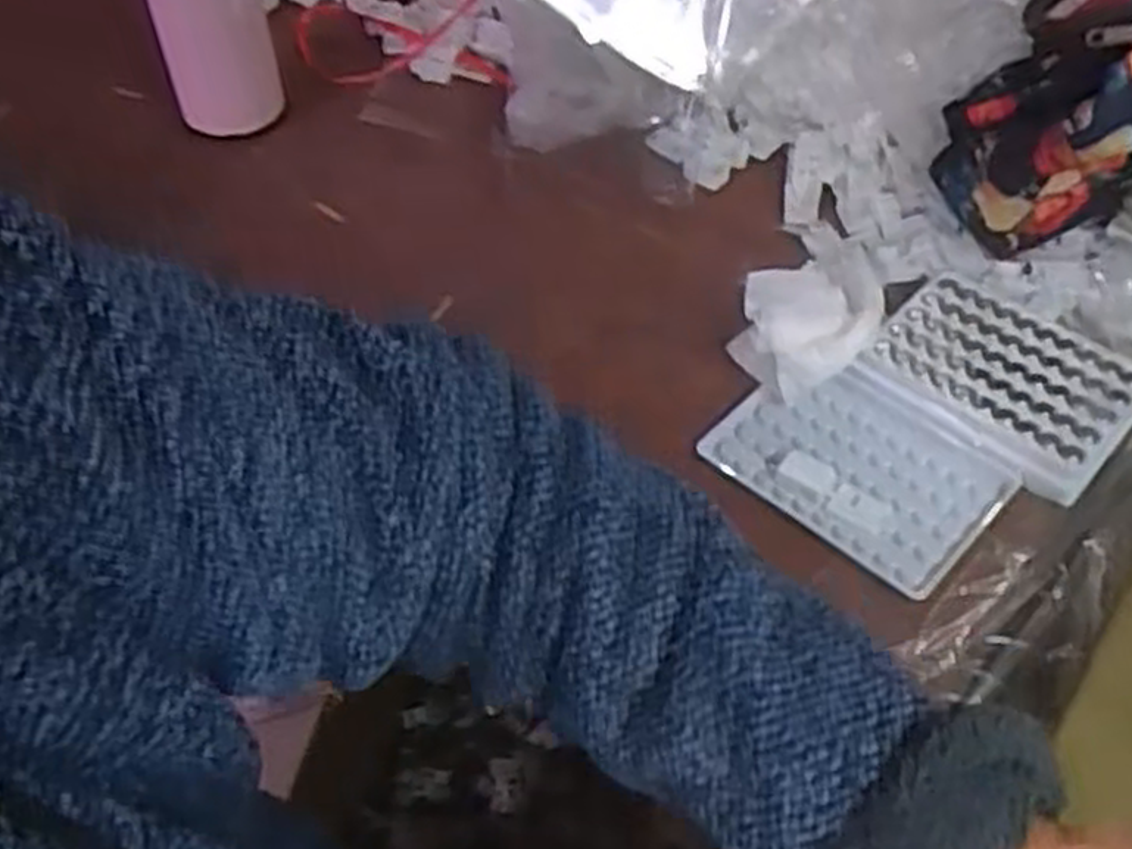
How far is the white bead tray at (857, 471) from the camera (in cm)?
55.4
